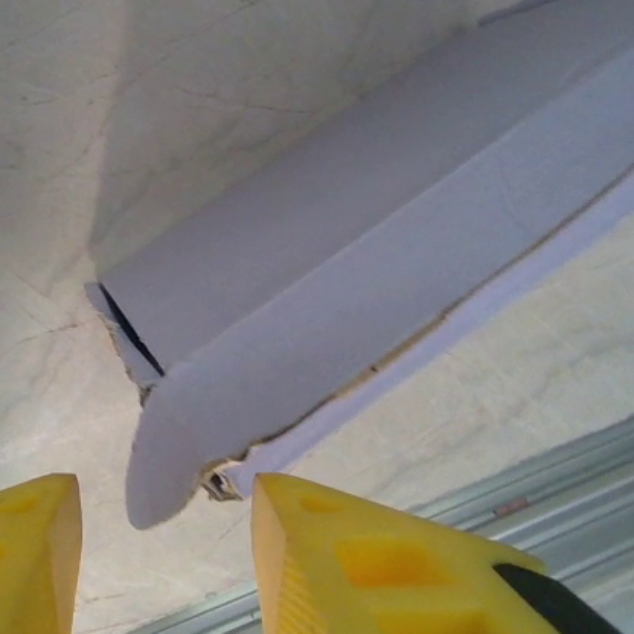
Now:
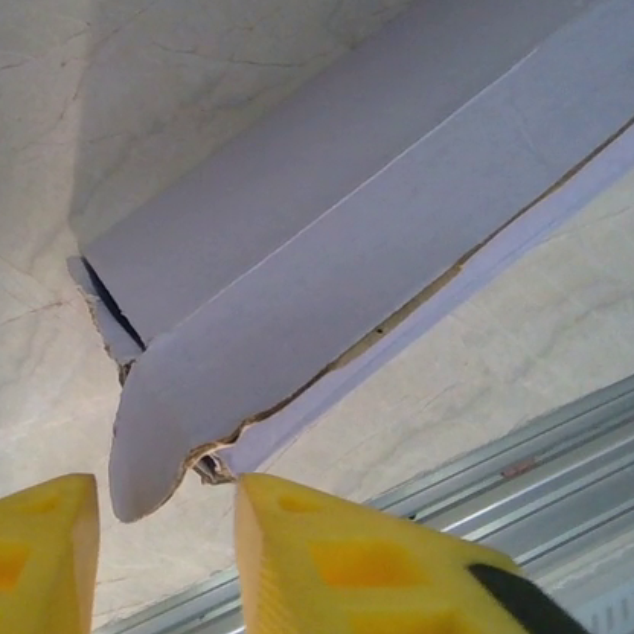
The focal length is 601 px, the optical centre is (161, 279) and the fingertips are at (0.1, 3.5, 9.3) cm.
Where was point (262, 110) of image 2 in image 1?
[274, 152]
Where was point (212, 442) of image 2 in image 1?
[224, 458]
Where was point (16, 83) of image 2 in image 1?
[45, 118]
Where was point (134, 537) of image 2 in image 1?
[134, 554]
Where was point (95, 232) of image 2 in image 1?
[112, 260]
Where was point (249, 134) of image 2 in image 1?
[261, 175]
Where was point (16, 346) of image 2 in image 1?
[31, 364]
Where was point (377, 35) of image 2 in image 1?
[384, 89]
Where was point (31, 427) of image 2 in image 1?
[41, 442]
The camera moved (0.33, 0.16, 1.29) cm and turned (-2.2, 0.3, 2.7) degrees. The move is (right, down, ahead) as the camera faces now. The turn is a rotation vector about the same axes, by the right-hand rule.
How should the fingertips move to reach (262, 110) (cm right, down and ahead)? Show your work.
Same point in image 1: (274, 152)
Lens distortion: small
With the camera's turn undone = (274, 152) rotated by (2.2, -0.3, -2.7) degrees = (265, 123)
Disparity in y = 123 - 110 = 13 px
Pixels from centre = 123 - 279 = -156 px
Depth = (focal length * move down - pixels from centre * move ahead) / disparity = (601 * 0.16 - (-156) * 1.29) / 13 = (96.16 - (-201.24)) / 13 = 297.4 / 13 = 22.9 cm
Right of the camera = (x - centre x) * depth / focal length = (262 - 161) * 22.9 / 601 = 3.8 cm
Down from the camera = (y - centre y) * depth / focal length = (110 - 279) * 22.9 / 601 = -6.4 cm
From the fingertips = (right, down, depth) - fingertips = (3.8, -6.4, 22.9) - (0.1, 3.5, 9.3) = (3.7, -9.9, 13.6) cm
Between the fingers? no
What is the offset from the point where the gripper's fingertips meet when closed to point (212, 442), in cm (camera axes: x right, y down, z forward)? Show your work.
Same point in image 1: (224, 458)
Lens distortion: too large to triangulate
Estimated depth: about 9.9 cm
Right of the camera = (x - centre x) * depth / focal length = (212 - 161) * 9.9 / 601 = 0.8 cm
Down from the camera = (y - centre y) * depth / focal length = (442 - 279) * 9.9 / 601 = 2.7 cm
From the fingertips = (right, down, depth) - fingertips = (0.8, 2.7, 9.9) - (0.1, 3.5, 9.3) = (0.7, -0.8, 0.6) cm
Between the fingers? maybe
